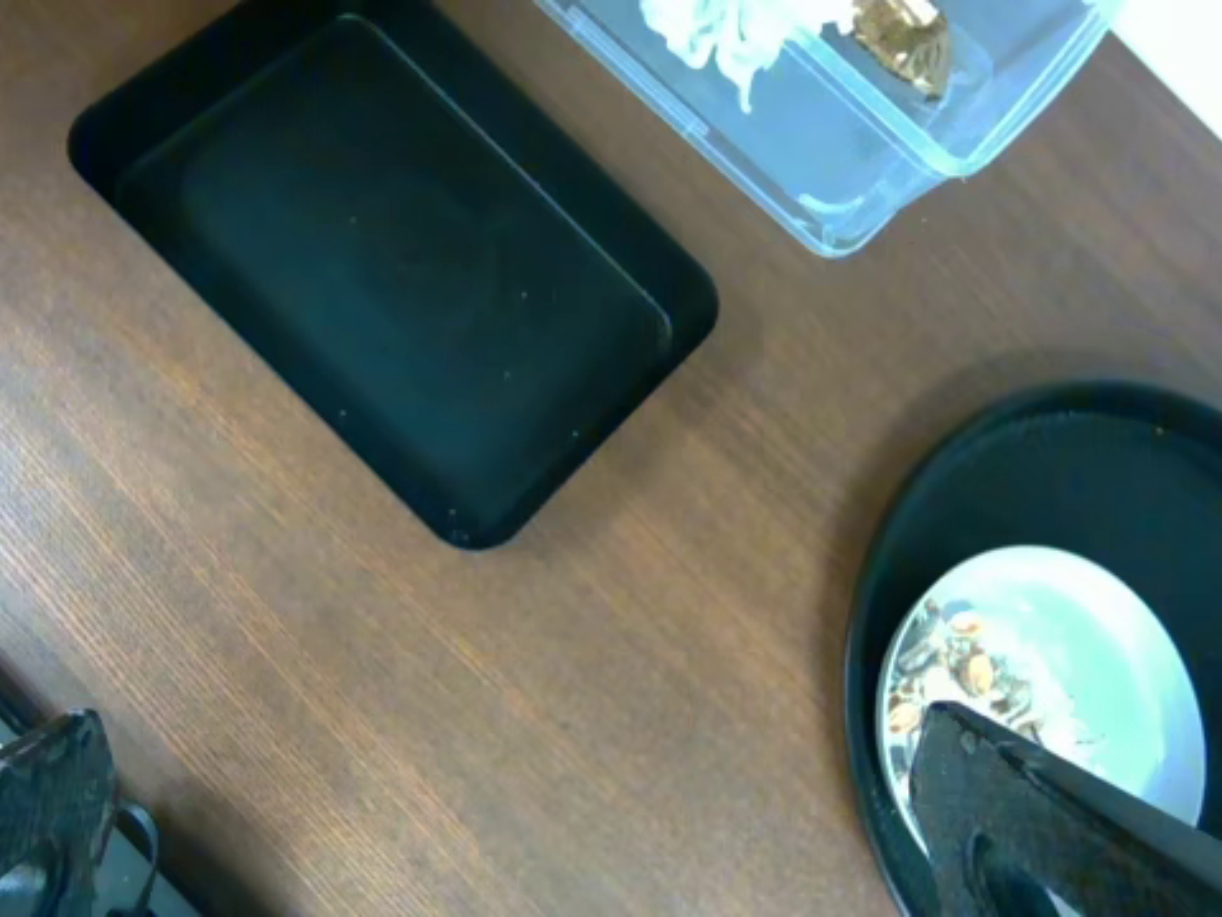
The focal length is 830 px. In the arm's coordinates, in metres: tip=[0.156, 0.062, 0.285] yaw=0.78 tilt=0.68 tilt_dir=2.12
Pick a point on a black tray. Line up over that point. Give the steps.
Black tray: pixel (459, 291)
Where the gripper would land: (395, 659)
Gap right in the picture ≈ 0.024 m
Gap up in the picture ≈ 0.185 m
Picture right, in the arm's axes = (cos(yaw), sin(yaw)) = (cos(0.78), sin(0.78)) = (0.711, 0.703)
Picture up, in the arm's axes = (-sin(yaw), cos(yaw)) = (-0.703, 0.711)
Move = gap right × picture right + gap up × picture up = 0.024 × (0.711, 0.703) + 0.185 × (-0.703, 0.711) = (-0.113, 0.148) m
New position = tip + move = (0.156, 0.062) + (-0.113, 0.148) = (0.043, 0.210) m
Length of the move = √((-0.113)² + 0.148²) = 0.186 m
Already lined up (within 0.02 m)? 0.186 ≥ 0.02, so no
